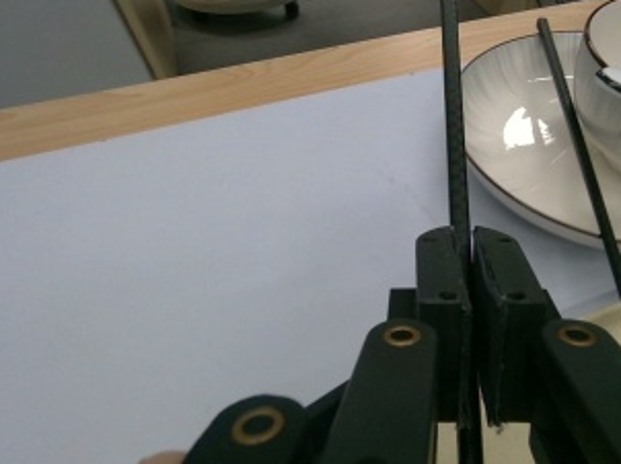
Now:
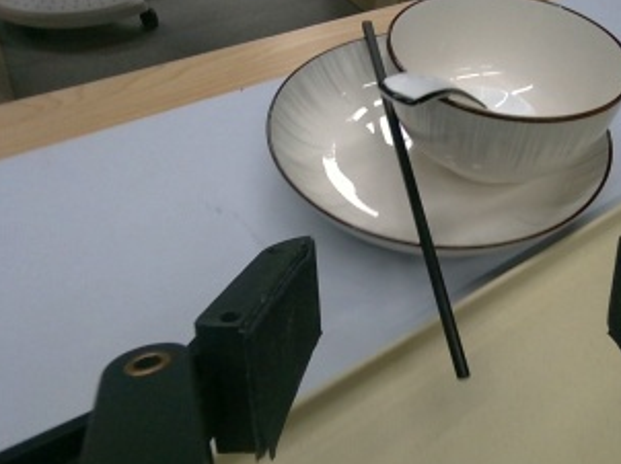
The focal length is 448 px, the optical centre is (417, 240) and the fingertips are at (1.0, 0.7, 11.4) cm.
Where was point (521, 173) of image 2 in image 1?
out of view
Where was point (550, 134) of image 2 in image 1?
out of view
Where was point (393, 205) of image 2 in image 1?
[559, 196]
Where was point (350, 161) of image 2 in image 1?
[517, 150]
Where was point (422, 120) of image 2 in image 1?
[615, 115]
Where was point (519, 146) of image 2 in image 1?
out of view
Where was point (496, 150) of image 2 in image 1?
out of view
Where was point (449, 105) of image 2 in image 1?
out of view
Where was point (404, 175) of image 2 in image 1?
[581, 167]
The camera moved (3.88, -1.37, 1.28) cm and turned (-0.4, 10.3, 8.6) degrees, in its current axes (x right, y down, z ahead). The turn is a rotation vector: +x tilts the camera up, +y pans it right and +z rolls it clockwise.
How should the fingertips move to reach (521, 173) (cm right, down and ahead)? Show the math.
Same point in image 1: out of view, so can't triangulate
Depth ≈ 19.9 cm
Right of the camera = (x − centre x) × depth ÷ focal length = (521 − 417) × 19.9 ÷ 448 = 4.6 cm
Down from the camera = (y − centre y) × depth ÷ focal length = (173 − 240) × 19.9 ÷ 448 = -3.0 cm
From the fingertips = (right, down, depth) − fingertips = (4.6, -3.0, 19.9) − (1.0, 0.7, 11.4) = (3.6, -3.7, 8.5) cm
Between the fingers? no
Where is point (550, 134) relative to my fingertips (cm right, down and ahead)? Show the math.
Same point in image 1: out of view, so can't triangulate
Depth ≈ 17.8 cm
Right of the camera = (x − centre x) × depth ÷ focal length = (550 − 417) × 17.8 ÷ 448 = 5.3 cm
Down from the camera = (y − centre y) × depth ÷ focal length = (134 − 240) × 17.8 ÷ 448 = -4.2 cm
From the fingertips = (right, down, depth) − fingertips = (5.3, -4.2, 17.8) − (1.0, 0.7, 11.4) = (4.3, -4.9, 6.4) cm
Between the fingers? no
